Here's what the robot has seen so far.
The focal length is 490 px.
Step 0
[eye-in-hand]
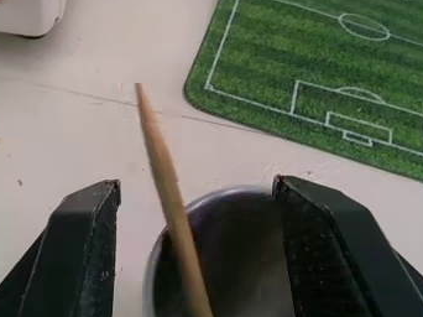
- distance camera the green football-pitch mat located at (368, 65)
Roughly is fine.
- 32 cm
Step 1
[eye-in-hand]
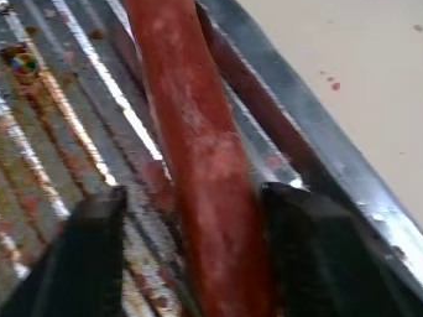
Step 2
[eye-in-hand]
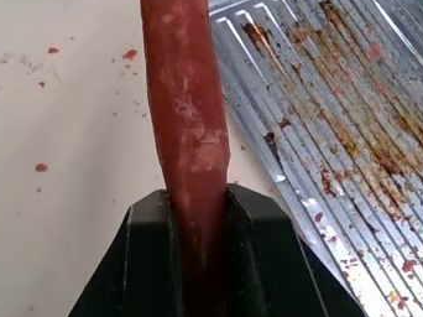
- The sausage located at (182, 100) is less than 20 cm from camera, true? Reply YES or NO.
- YES
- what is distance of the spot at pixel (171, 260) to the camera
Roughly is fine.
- 7 cm
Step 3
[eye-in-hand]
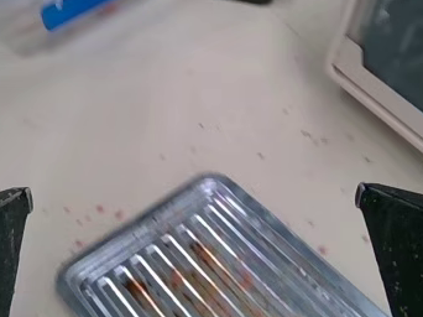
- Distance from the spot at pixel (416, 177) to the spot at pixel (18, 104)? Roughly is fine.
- 31 cm
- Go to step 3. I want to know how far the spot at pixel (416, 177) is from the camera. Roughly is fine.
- 36 cm
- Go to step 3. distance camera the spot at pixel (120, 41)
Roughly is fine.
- 45 cm
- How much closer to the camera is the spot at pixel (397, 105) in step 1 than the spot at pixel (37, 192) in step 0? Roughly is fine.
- 7 cm
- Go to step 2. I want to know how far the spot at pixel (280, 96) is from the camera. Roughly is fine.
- 26 cm
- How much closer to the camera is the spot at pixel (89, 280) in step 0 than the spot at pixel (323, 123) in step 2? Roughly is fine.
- 19 cm
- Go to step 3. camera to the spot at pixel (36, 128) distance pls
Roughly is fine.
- 37 cm
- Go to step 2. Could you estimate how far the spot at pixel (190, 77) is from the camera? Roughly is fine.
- 10 cm
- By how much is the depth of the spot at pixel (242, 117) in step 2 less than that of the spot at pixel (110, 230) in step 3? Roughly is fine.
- 7 cm
